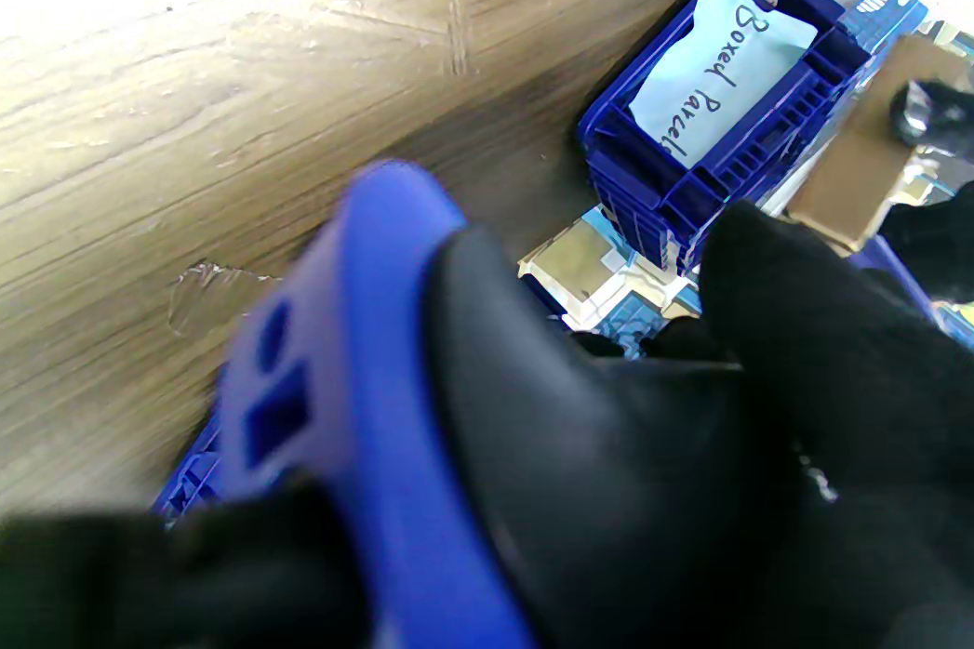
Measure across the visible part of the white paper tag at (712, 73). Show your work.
Actual size ≈ 8.1 cm
Edge pixels: (669, 48), (757, 101)
Size in pixels = √((757 − 669)² + (101 − 48)²) = 103 px
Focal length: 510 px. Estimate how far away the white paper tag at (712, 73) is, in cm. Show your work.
Depth = focal length × actual size / size in pixels = 510 × 8.1 / 103 = 40.1 cm
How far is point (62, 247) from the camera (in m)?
0.195
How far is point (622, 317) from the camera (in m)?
0.653
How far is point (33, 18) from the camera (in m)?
0.140
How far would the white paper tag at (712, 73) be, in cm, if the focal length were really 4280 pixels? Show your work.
Depth = focal length × actual size / size in pixels = 4280 × 8.1 / 103 = 336.6 cm
